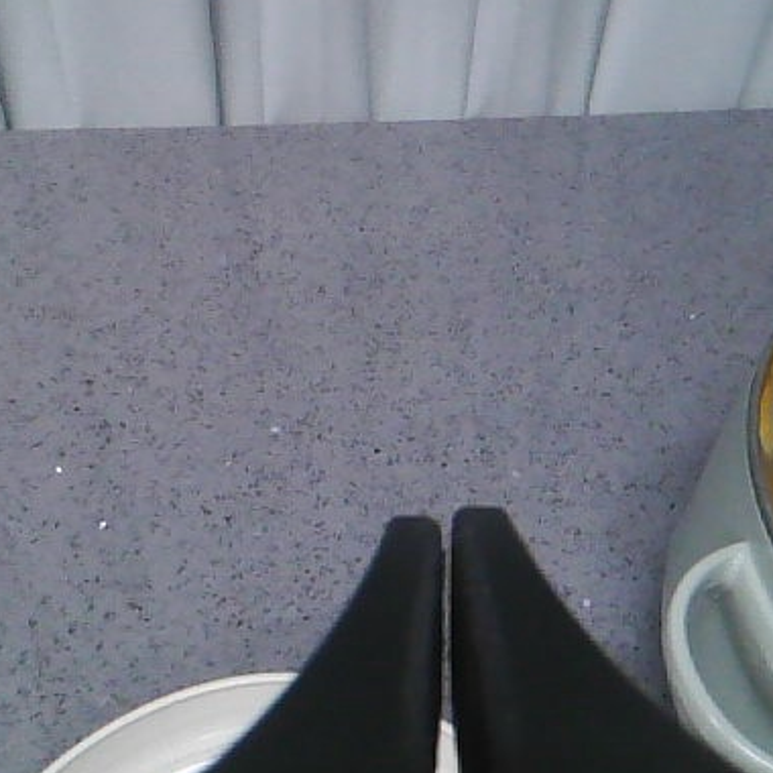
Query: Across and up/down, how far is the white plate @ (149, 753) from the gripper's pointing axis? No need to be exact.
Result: 0.09 m left, then 0.19 m down
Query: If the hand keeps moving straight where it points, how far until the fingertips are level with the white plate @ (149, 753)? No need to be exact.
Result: 0.16 m
